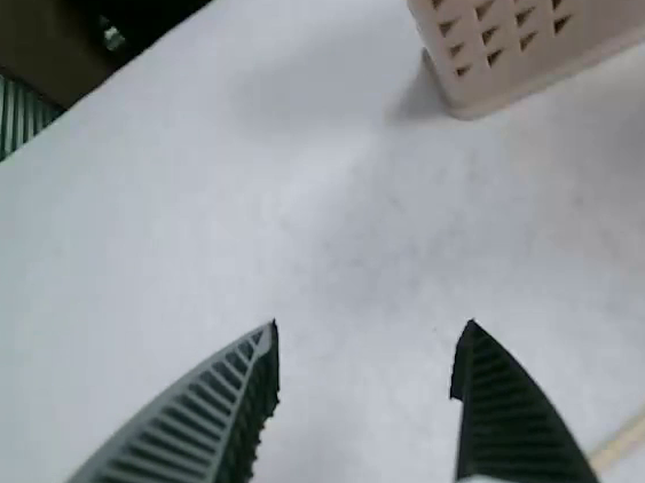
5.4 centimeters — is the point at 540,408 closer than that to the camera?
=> No
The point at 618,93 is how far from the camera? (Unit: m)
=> 0.245 meters
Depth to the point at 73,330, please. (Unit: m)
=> 0.351 meters
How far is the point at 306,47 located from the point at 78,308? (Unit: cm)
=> 24.2 centimeters
